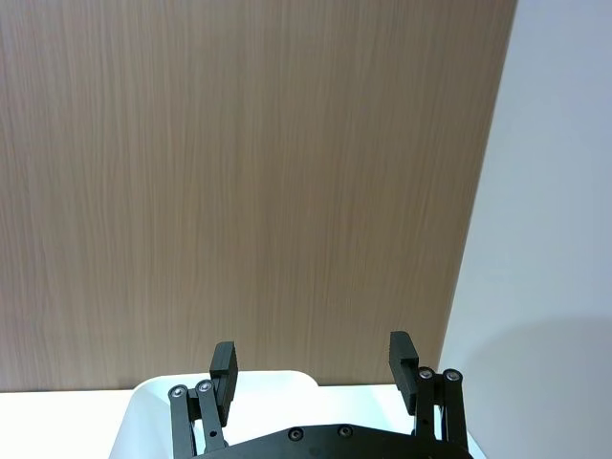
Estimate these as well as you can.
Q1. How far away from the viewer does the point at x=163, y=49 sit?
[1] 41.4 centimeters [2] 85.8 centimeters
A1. 1

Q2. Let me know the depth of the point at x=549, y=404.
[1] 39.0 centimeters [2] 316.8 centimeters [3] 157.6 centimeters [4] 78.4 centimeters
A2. 1

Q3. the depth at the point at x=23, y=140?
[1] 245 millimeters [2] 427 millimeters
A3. 2

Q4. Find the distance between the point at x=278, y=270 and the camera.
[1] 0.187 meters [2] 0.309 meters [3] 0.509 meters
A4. 3

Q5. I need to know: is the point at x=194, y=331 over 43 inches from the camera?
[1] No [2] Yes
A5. 1

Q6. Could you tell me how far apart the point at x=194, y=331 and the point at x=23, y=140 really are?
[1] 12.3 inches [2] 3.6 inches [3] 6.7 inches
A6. 1

